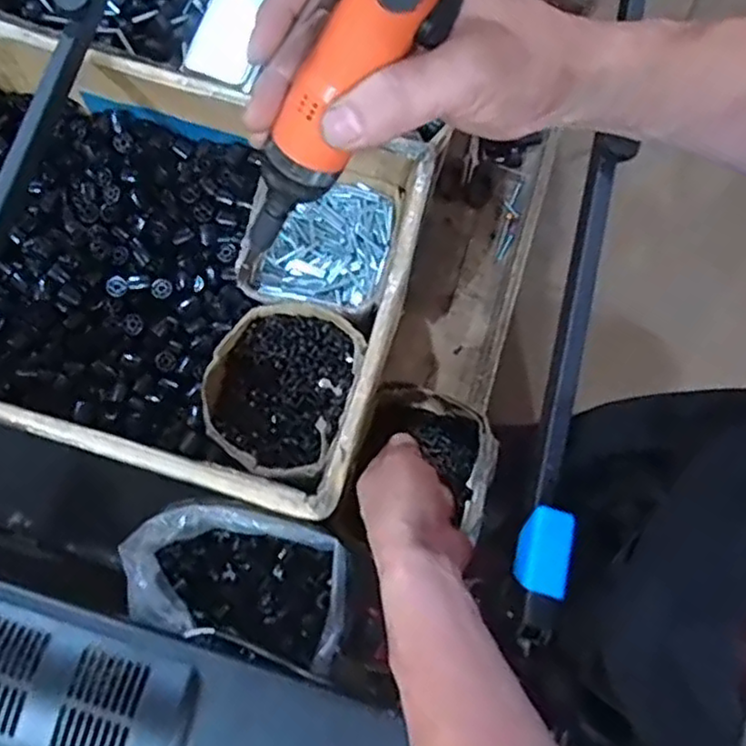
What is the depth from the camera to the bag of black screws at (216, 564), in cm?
56.2
